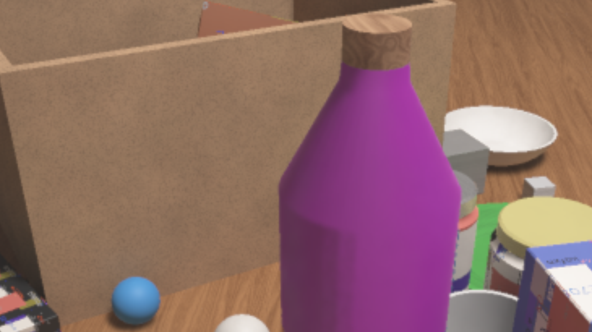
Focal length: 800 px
Assess if the bowl at 505,131 is at a larger distance from the camera than the ball at 135,300. yes
Tell me how far into the scene the surface at 464,119 sits, measured from the camera. Answer in cm. 101.1 cm
Which of the surface at 54,272 and the surface at 451,193 is at the front, depth-wise? the surface at 451,193
